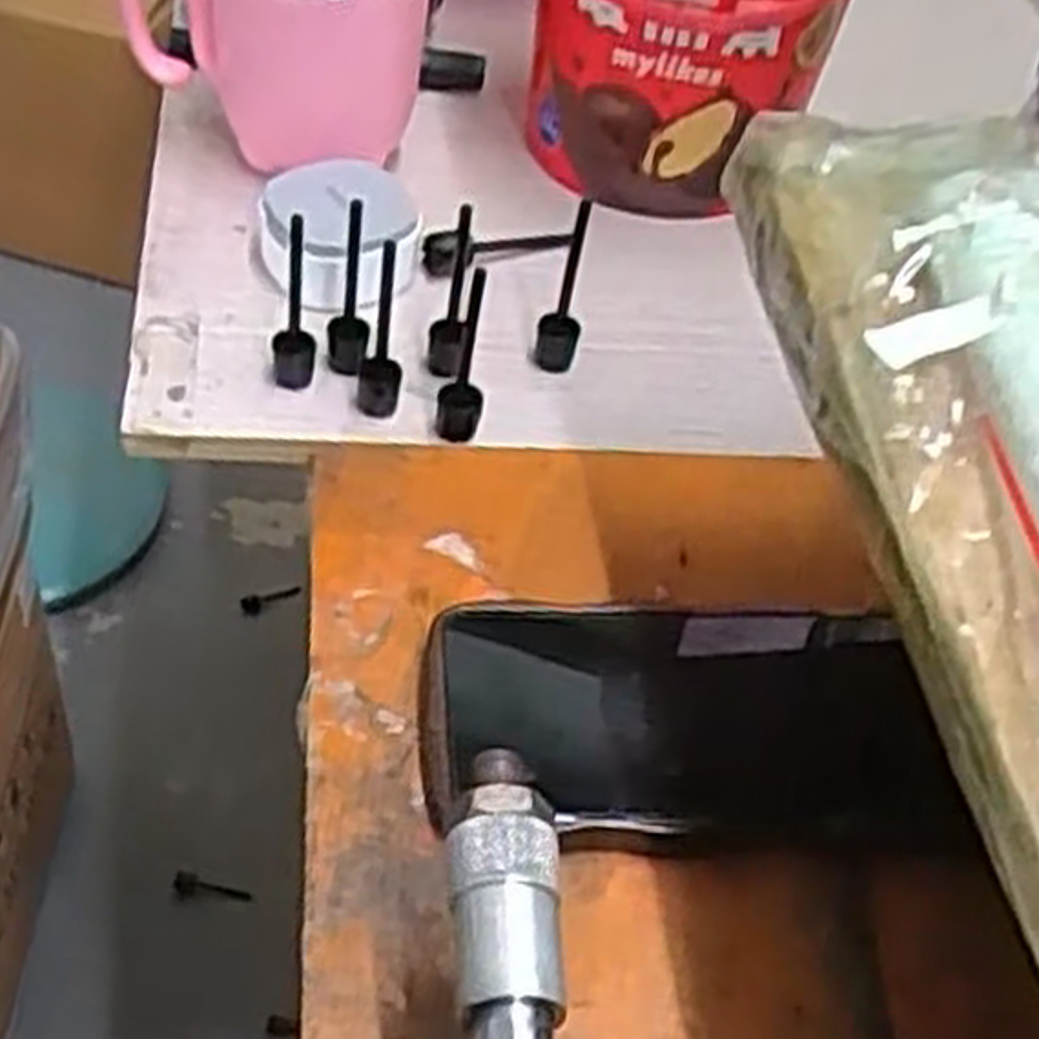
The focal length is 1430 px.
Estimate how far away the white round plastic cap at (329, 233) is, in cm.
51.9
